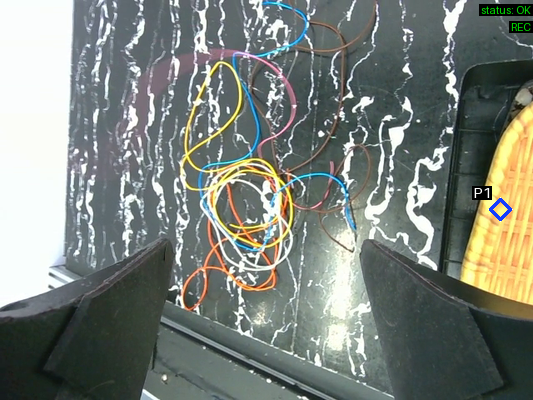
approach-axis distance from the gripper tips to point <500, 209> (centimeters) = 6
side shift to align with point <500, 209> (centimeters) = right 16
